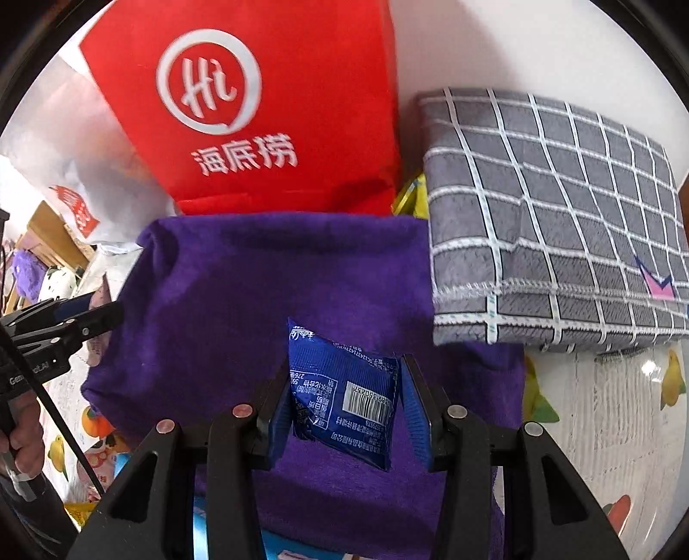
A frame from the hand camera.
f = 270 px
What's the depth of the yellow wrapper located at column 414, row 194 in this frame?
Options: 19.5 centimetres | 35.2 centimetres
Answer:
19.5 centimetres
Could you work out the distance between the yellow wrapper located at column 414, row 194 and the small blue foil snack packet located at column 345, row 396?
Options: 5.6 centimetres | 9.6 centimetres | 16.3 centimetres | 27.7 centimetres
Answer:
16.3 centimetres
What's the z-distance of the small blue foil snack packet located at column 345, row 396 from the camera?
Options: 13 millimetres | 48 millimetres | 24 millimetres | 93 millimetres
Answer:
93 millimetres
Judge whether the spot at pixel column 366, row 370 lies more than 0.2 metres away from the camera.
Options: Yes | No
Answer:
No
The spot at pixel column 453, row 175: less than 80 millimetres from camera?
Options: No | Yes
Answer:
No
